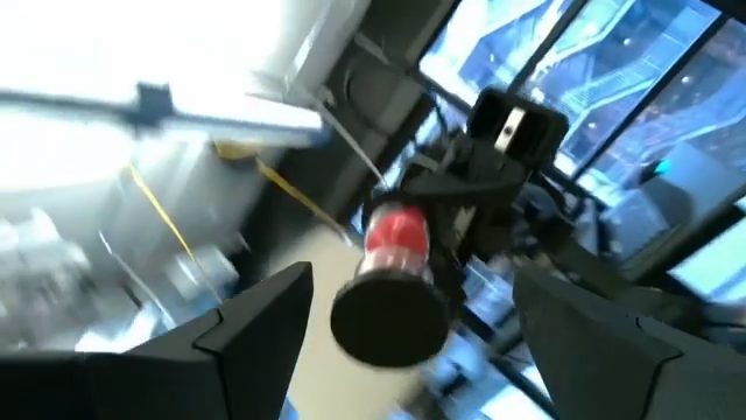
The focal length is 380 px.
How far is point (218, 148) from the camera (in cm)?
234.9
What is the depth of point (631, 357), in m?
0.062
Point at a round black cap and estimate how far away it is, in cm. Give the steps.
Position in the image: (389, 309)
Edge pixels: (331, 318), (448, 318)
Size in the image = 448 - 331 = 117 px
Real size ≈ 4.4 cm
Depth = focal length × real size / size in the image = 380 × 4.4 / 117 = 14.3 cm
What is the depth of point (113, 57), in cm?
149.1
